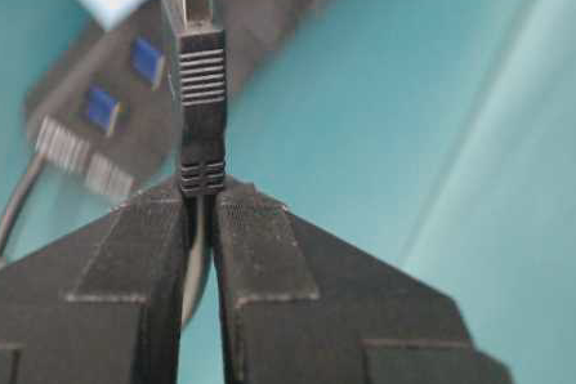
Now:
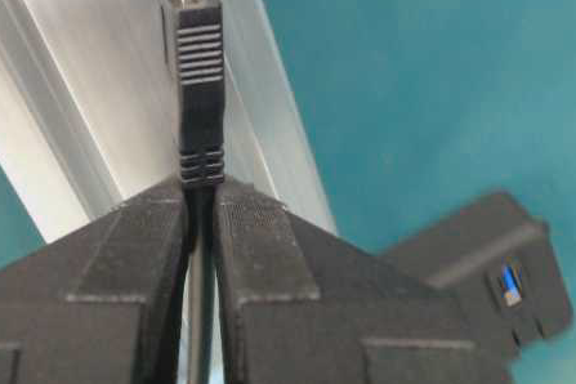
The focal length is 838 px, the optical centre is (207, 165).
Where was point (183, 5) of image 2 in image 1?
moved
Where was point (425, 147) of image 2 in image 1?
out of view
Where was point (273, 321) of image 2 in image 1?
on the gripper
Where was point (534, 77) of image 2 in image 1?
out of view
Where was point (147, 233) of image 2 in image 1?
on the gripper
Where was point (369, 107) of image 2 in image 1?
out of view
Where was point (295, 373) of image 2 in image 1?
on the gripper
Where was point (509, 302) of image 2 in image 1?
out of view
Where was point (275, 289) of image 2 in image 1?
on the gripper
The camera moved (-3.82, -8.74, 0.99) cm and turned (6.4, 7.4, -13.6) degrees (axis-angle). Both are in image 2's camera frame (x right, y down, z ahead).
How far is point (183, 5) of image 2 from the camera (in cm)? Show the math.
In image 1: it moved, so can't triangulate
Depth ≈ 13.6 cm
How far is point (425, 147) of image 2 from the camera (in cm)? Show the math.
In image 1: out of view, so can't triangulate
Depth ≈ 22.3 cm
